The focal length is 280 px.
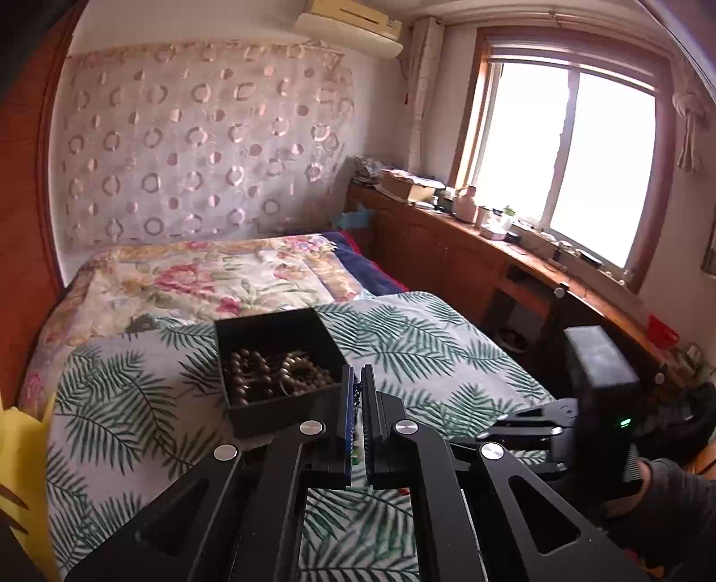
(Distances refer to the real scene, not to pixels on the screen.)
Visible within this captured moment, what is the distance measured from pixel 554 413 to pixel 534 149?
1953mm

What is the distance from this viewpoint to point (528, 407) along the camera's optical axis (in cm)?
33.3

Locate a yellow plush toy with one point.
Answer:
(23, 452)

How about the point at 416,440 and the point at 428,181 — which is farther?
the point at 428,181

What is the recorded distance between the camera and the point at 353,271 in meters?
1.281

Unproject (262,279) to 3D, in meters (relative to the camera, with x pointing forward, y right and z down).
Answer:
(1.090, -0.394, -0.107)

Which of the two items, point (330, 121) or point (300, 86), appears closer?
point (300, 86)

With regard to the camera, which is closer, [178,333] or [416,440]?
[416,440]

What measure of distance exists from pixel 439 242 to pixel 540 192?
2.727 ft

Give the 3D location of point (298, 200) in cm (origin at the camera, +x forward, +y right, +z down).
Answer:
(207.3, -47.5, -83.8)

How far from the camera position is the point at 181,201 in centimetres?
158.1

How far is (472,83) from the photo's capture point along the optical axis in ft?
4.691

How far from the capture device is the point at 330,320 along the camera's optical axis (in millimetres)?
434

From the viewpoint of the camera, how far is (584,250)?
1231 millimetres

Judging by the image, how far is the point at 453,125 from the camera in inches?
67.14

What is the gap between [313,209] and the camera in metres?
2.176

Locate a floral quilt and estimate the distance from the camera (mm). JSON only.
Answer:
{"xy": [193, 278], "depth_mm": 982}

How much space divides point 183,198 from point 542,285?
90.91 inches

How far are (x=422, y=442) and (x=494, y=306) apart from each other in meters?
1.540

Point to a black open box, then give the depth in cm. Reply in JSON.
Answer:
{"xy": [278, 363], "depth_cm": 31.7}
